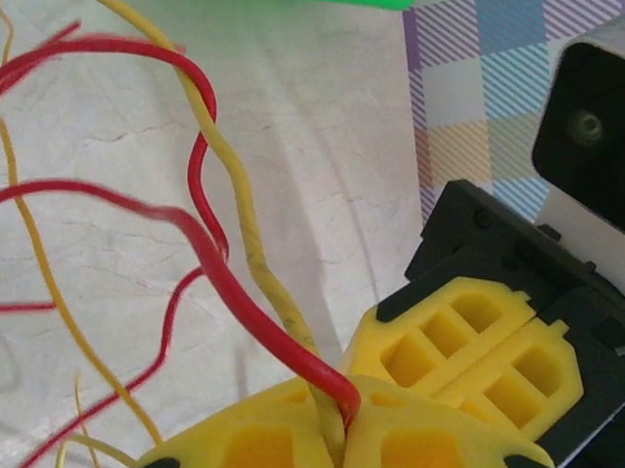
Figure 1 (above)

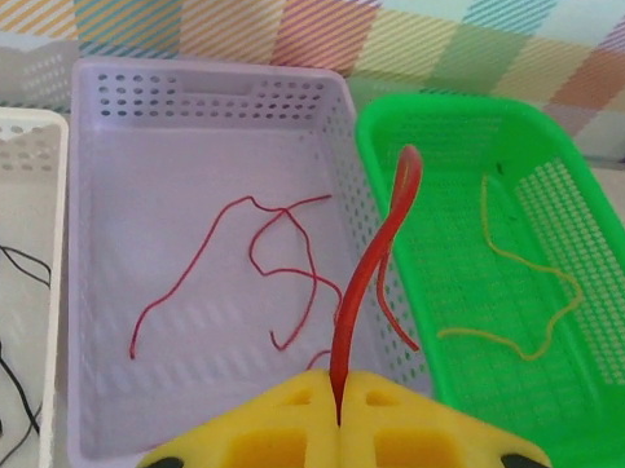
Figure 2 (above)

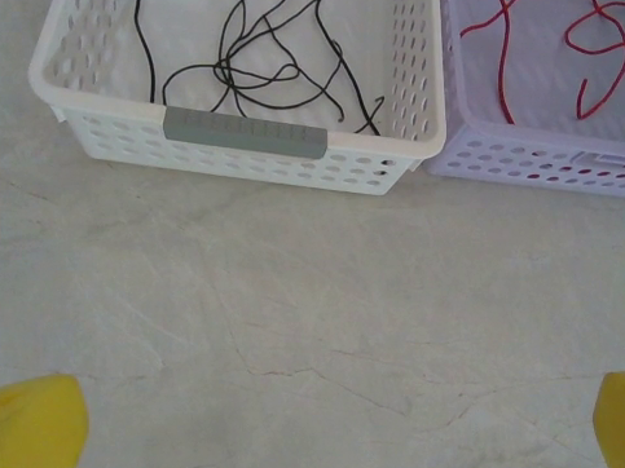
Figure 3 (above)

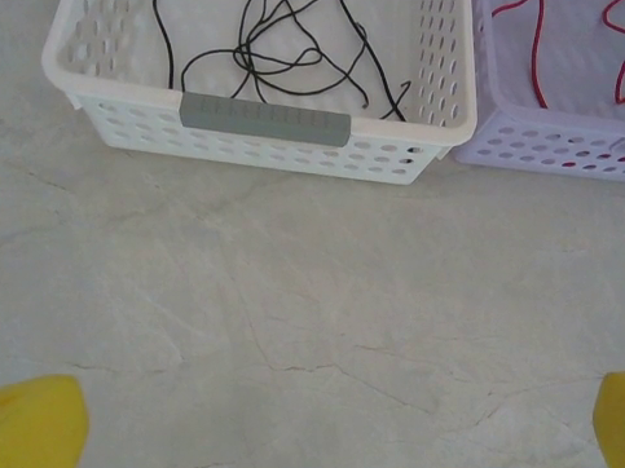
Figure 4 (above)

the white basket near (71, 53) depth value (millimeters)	249
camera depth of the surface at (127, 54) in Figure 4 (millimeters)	324
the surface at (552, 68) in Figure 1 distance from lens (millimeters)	633
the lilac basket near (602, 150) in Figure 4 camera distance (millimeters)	298
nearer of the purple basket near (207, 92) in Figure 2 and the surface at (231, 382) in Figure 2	surface at (231, 382) in Figure 2
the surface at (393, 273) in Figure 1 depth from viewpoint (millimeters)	610
